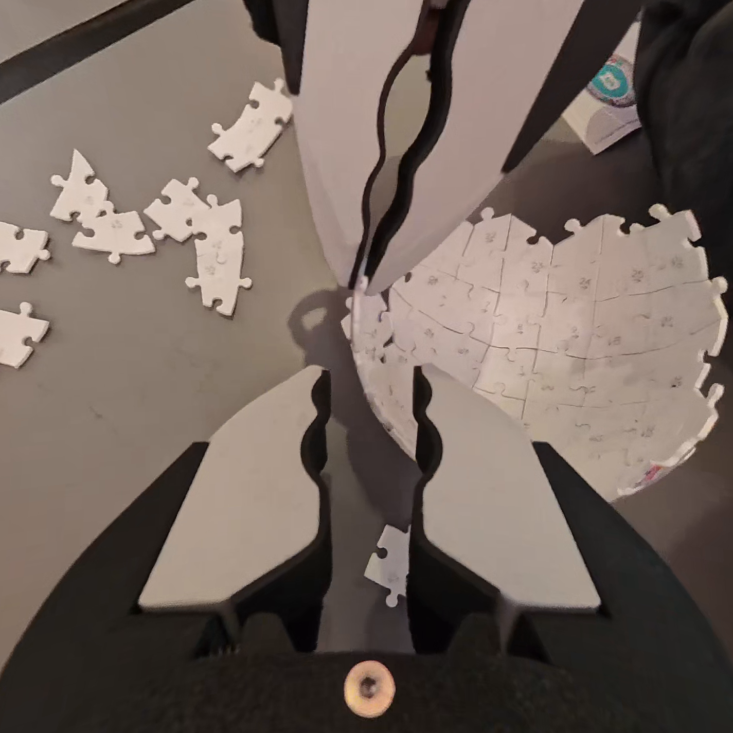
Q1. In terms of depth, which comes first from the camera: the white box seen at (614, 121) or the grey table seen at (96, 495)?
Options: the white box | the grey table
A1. the grey table

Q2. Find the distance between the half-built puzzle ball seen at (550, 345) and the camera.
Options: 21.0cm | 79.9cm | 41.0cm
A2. 21.0cm

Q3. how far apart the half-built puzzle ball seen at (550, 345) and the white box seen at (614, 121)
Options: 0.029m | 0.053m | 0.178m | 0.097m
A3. 0.178m

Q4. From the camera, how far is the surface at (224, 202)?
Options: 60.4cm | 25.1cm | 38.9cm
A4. 25.1cm

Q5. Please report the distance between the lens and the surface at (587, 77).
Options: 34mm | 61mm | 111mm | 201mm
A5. 111mm

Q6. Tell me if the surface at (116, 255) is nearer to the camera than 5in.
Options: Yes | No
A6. No

